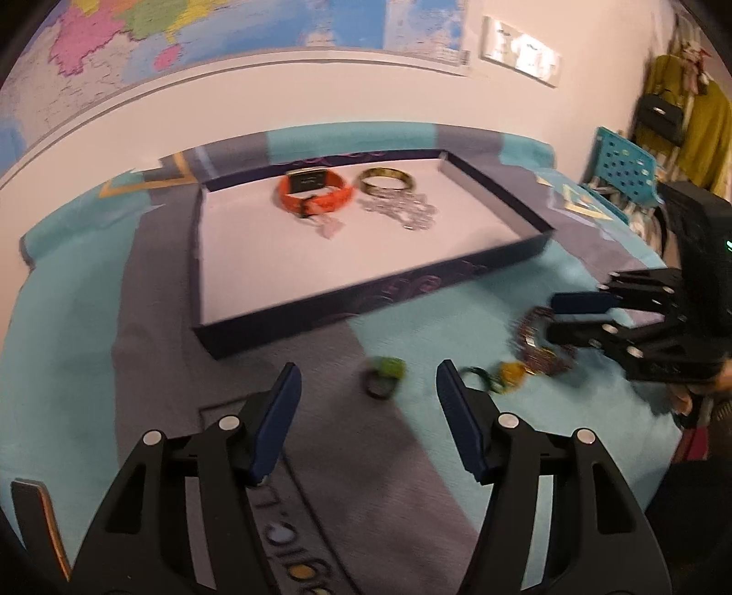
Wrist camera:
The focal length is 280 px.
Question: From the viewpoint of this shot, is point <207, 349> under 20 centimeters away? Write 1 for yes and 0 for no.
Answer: 1

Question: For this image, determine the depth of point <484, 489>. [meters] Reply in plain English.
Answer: Point <484, 489> is at a depth of 0.109 meters.

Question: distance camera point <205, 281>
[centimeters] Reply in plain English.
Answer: The camera sees point <205, 281> at a depth of 18.2 centimeters.

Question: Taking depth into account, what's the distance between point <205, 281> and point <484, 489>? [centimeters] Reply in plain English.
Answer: The straight-line distance between point <205, 281> and point <484, 489> is 22.2 centimeters.

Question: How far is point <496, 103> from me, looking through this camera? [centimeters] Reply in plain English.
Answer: The camera sees point <496, 103> at a depth of 39.4 centimeters.

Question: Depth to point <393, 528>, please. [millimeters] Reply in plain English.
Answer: Looking through the camera, point <393, 528> is about 96 millimeters away.

